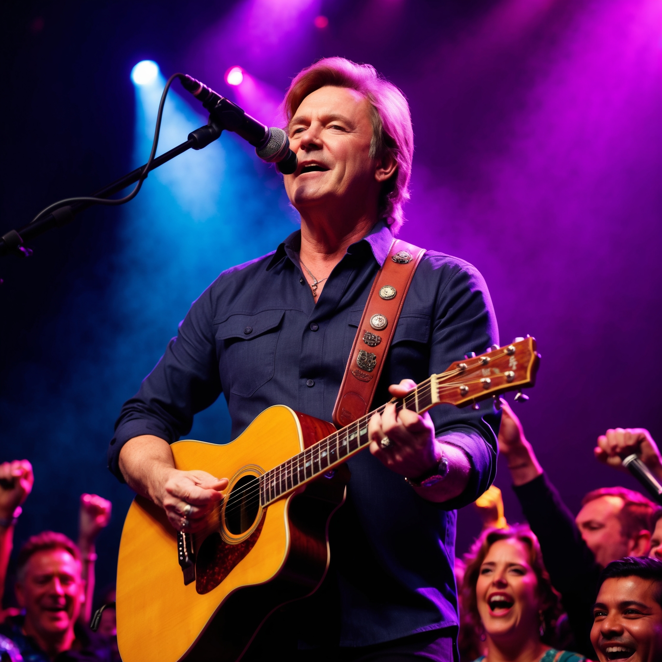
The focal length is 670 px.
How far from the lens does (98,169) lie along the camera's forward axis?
6500 millimetres

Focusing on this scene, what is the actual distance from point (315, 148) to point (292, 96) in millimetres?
458

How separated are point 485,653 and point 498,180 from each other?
4.08 meters

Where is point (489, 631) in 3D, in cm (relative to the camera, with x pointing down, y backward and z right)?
(168, -377, 88)

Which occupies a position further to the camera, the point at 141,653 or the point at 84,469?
the point at 84,469

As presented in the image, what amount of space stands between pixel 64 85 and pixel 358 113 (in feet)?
15.2

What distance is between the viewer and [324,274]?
2.44 m

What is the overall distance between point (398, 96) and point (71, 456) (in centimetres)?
538

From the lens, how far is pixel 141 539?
7.86ft

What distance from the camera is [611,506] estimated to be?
14.2 ft

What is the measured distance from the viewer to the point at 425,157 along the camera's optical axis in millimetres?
6492

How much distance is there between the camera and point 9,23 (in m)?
5.90

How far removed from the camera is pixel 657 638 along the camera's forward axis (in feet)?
9.74

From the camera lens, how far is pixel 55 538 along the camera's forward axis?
4961mm

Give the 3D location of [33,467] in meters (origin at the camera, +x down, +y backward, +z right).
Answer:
(1.35, -6.70, -2.95)

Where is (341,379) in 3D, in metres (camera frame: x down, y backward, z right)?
(0.15, -2.09, 0.03)

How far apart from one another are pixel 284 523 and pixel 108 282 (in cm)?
539

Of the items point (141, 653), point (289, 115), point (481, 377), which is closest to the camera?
point (481, 377)

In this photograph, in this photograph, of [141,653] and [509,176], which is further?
[509,176]

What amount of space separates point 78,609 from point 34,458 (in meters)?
2.28

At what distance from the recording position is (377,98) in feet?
8.74

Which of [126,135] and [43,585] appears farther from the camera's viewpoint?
[126,135]

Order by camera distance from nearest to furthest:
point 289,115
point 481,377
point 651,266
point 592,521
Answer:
point 481,377 < point 289,115 < point 592,521 < point 651,266
